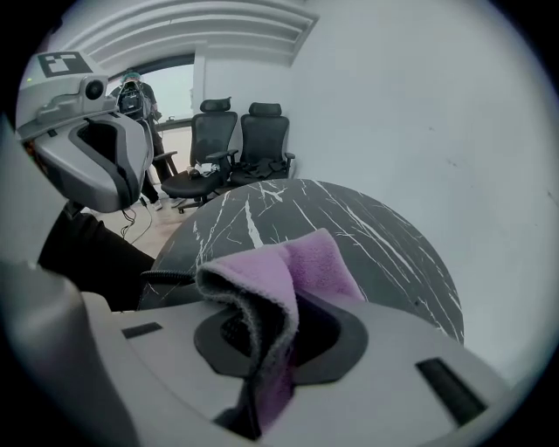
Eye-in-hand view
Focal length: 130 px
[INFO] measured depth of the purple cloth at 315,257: 11 cm
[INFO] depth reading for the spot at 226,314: 6 cm
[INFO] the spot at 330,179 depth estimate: 83 cm
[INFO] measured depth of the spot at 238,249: 25 cm
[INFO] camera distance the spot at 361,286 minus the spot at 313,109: -64 cm
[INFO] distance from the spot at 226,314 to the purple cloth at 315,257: 8 cm
